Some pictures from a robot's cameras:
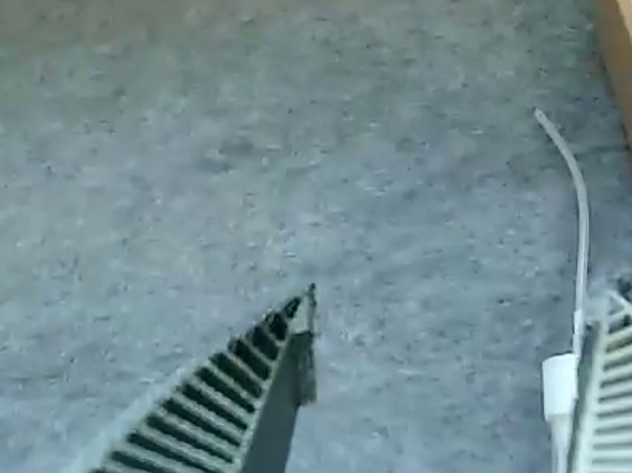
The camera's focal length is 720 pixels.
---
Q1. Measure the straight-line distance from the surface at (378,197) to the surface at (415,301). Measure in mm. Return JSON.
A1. {"result_mm": 45}

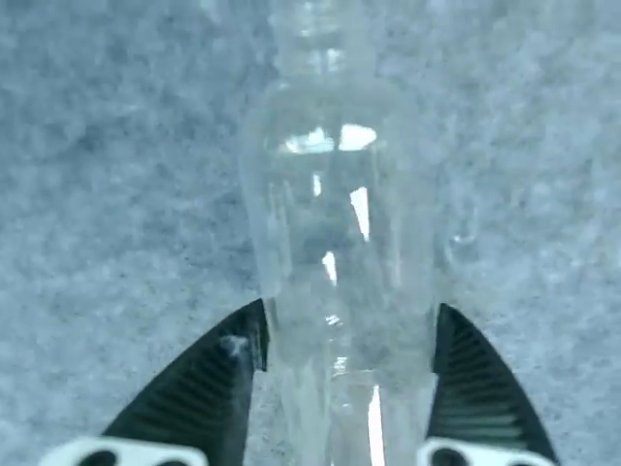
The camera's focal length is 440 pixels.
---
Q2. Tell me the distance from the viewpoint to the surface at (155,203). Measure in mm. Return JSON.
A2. {"result_mm": 122}

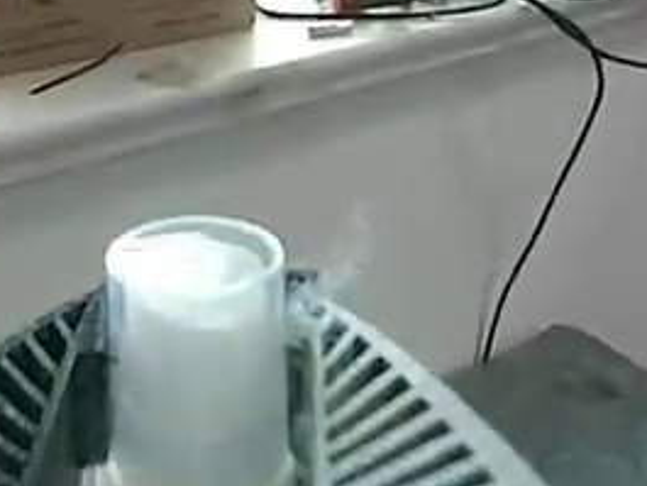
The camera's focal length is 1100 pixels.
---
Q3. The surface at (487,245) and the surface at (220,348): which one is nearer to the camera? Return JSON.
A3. {"result": "surface at (220,348)"}

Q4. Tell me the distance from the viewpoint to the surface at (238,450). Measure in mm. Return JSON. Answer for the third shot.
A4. {"result_mm": 130}

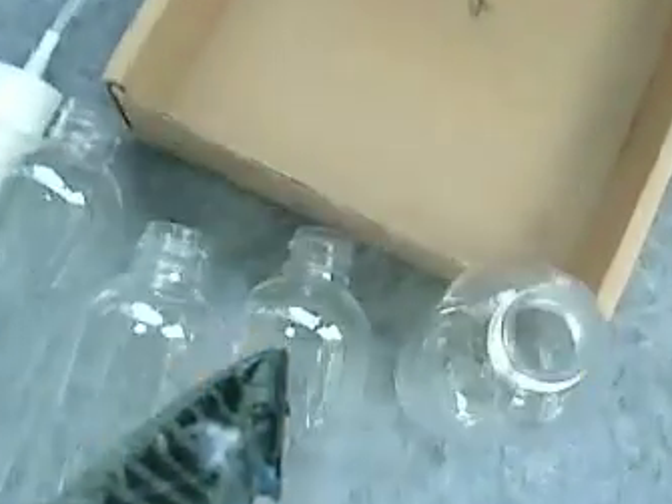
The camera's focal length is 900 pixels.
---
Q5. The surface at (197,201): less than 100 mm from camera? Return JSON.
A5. {"result": false}

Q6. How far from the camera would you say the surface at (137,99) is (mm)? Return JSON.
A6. {"result_mm": 250}

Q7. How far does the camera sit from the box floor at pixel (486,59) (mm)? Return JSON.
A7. {"result_mm": 295}

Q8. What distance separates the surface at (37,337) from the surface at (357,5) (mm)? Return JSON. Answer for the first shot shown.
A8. {"result_mm": 194}

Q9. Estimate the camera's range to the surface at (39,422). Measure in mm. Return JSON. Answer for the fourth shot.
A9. {"result_mm": 269}

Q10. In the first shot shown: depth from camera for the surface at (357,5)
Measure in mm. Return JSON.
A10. {"result_mm": 325}

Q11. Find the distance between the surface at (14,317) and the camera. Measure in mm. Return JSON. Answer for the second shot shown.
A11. {"result_mm": 140}

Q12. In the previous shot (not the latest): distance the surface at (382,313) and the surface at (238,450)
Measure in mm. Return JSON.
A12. {"result_mm": 576}

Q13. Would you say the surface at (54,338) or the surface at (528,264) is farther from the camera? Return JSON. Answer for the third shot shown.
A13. {"result": "surface at (528,264)"}

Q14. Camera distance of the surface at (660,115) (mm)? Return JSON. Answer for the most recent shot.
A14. {"result_mm": 264}

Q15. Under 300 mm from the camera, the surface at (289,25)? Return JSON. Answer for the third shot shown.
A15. {"result": false}

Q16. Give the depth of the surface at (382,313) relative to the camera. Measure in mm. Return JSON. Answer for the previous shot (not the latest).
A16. {"result_mm": 704}

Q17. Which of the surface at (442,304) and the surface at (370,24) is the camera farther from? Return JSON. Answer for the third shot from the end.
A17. {"result": "surface at (442,304)"}

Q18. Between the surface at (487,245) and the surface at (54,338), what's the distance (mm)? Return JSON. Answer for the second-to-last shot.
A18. {"result_mm": 637}

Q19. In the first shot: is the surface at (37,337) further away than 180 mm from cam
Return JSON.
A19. {"result": true}

